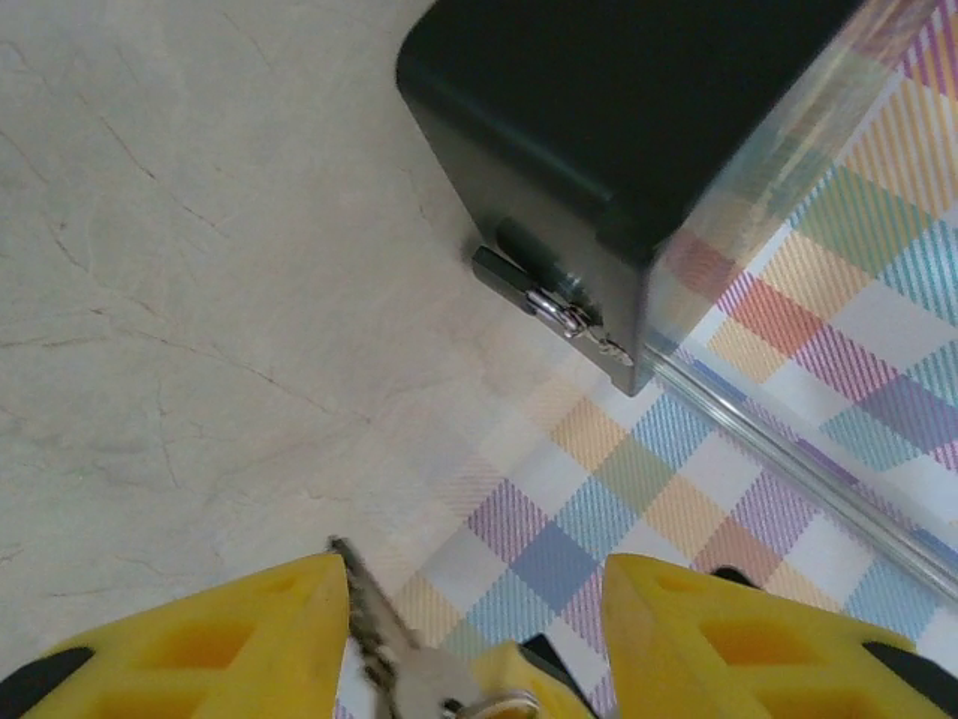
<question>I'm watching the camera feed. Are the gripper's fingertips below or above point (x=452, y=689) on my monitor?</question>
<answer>above</answer>
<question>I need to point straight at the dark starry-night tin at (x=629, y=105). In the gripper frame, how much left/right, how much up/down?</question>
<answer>right 34 mm, then up 66 mm</answer>
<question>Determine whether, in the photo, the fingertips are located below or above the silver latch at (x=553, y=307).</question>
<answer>below</answer>
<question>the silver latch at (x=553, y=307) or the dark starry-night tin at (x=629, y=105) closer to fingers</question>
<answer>dark starry-night tin</answer>
